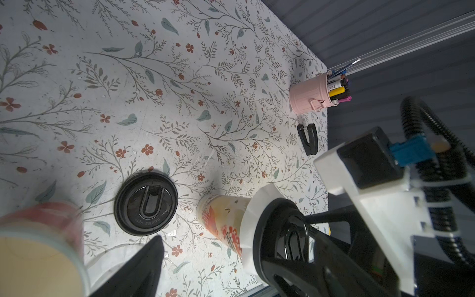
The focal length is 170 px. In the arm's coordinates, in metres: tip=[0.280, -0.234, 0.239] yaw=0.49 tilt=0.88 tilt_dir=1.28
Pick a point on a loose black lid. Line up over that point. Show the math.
Loose black lid: pixel (145, 203)
Going straight down, the gripper lands at: (149, 198)
Error right in the picture: about -0.004 m
Error up in the picture: about -0.007 m
Picture right, in the arm's axes = (cos(yaw), sin(yaw)) = (cos(0.49), sin(0.49)) = (0.882, 0.471)
Picture up, in the arm's axes = (-sin(yaw), cos(yaw)) = (-0.471, 0.882)
Move = error right * picture right + error up * picture up = -0.004 * (0.882, 0.471) + (-0.007) * (-0.471, 0.882) = (0.000, -0.008) m
Goal = tip + move = (0.280, -0.234) + (0.000, -0.008) = (0.280, -0.242) m
Distance to move = sqrt(0.000^2 + (-0.008)^2) = 0.008 m
Lined up before the move (within 0.02 m)? 0.008 < 0.02, so yes
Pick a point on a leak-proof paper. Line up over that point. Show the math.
Leak-proof paper: pixel (250, 226)
Going straight down, the gripper lands at: (149, 198)
Error right in the picture: about 0.062 m
Error up in the picture: about -0.016 m
Picture right, in the arm's axes = (cos(yaw), sin(yaw)) = (cos(0.49), sin(0.49)) = (0.882, 0.471)
Picture up, in the arm's axes = (-sin(yaw), cos(yaw)) = (-0.471, 0.882)
Move = error right * picture right + error up * picture up = 0.062 * (0.882, 0.471) + (-0.016) * (-0.471, 0.882) = (0.062, 0.015) m
Goal = tip + move = (0.280, -0.234) + (0.062, 0.015) = (0.342, -0.219) m
Distance to move = sqrt(0.062^2 + 0.015^2) = 0.064 m
Lined up before the move (within 0.02 m)? 0.064 >= 0.02, so no
